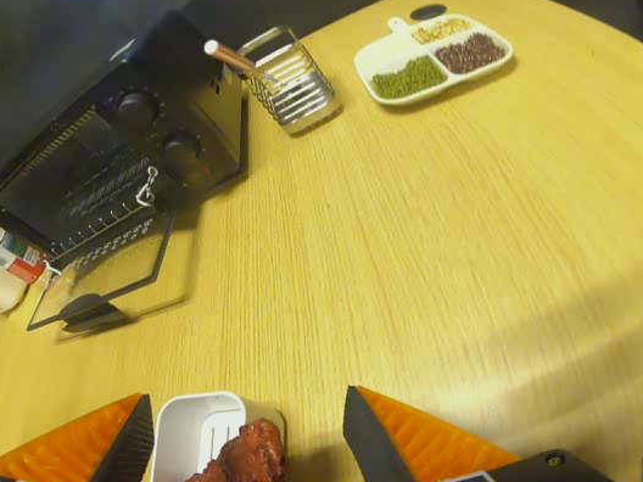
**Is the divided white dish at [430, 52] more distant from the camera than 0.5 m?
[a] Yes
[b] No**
b

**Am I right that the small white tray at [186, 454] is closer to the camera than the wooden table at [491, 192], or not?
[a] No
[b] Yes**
b

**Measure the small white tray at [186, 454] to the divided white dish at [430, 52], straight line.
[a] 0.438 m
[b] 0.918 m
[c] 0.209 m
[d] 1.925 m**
a

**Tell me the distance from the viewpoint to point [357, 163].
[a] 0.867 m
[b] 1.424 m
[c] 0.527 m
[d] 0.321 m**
d

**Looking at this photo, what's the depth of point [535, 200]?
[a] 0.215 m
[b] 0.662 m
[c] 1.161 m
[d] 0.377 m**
a

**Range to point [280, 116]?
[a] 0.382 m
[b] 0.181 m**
a

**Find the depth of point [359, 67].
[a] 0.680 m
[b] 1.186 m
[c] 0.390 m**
c

